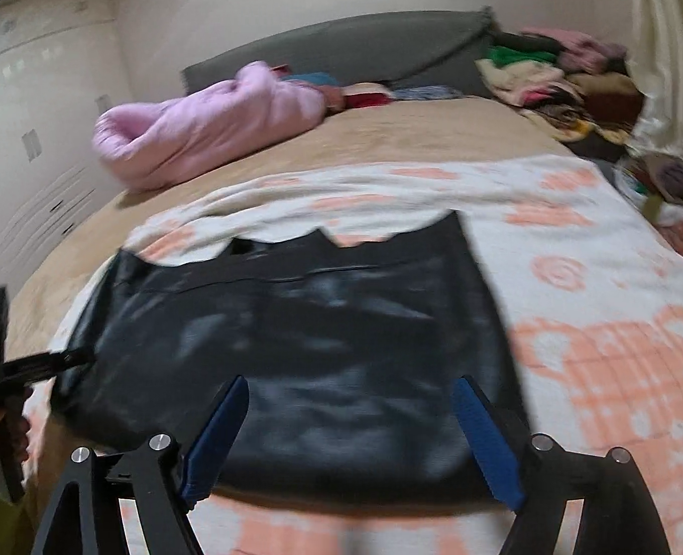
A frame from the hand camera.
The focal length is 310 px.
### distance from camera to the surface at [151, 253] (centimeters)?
About 50.3 centimeters.

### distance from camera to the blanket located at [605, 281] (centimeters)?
About 24.6 centimeters.

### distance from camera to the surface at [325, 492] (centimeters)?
About 15.1 centimeters.

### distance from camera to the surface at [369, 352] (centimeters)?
About 20.3 centimeters.

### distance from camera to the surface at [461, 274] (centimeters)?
About 23.9 centimeters.

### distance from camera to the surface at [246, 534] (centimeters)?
About 13.6 centimeters.

